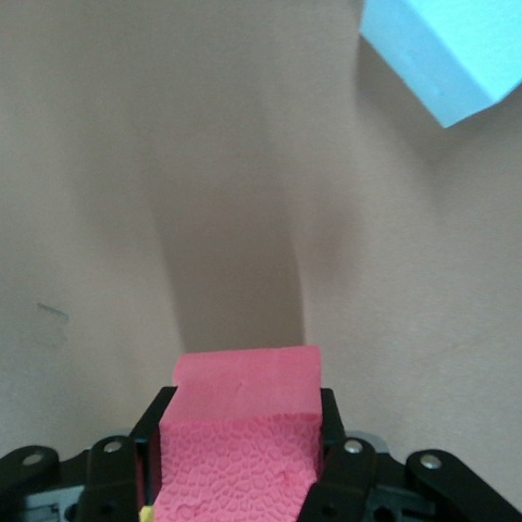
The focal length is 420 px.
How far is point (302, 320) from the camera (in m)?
0.221
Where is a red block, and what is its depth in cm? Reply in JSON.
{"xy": [245, 436], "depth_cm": 12.9}
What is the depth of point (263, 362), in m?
0.166
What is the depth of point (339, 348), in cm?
22.1
